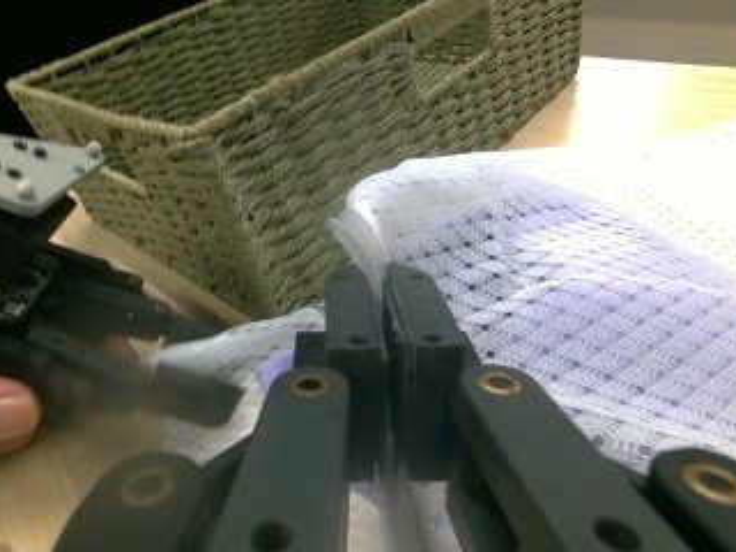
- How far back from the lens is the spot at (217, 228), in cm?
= 24.2
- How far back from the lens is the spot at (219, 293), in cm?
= 29.7
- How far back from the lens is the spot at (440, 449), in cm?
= 7.9
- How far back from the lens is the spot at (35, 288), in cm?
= 19.3
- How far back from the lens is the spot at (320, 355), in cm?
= 8.5
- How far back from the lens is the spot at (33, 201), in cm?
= 15.4
